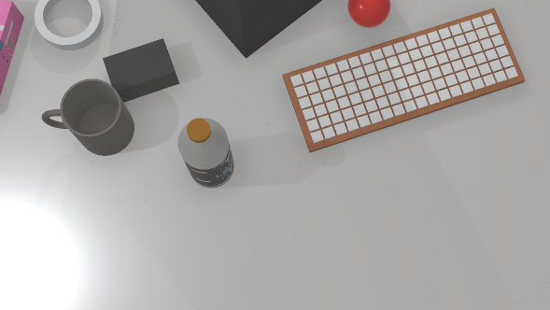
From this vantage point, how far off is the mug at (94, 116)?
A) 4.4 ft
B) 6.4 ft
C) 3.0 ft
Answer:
A
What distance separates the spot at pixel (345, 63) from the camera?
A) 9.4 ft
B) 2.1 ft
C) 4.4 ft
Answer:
C
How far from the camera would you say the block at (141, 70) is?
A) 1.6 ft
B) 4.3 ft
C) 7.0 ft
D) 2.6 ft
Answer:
B
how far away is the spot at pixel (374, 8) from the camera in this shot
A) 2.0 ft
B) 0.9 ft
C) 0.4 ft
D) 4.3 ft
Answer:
D
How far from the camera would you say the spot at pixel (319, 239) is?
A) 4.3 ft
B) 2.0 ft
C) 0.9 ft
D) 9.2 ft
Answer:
A
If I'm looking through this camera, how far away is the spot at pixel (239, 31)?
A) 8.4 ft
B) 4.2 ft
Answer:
B
